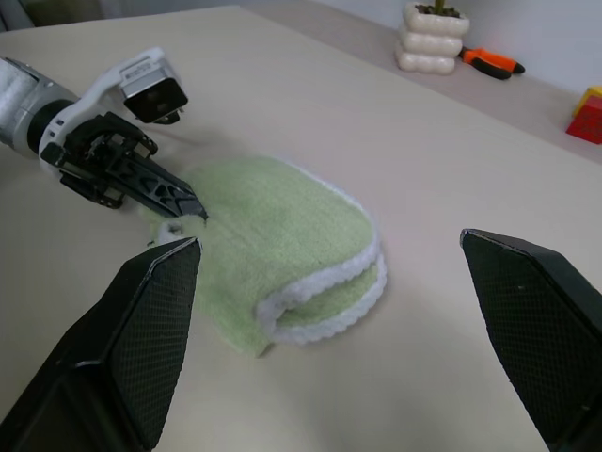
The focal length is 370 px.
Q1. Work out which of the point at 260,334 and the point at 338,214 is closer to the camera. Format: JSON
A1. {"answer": "point at 260,334"}

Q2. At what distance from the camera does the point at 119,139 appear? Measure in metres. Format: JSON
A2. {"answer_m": 0.250}

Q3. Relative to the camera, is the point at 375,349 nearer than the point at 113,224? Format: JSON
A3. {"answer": true}

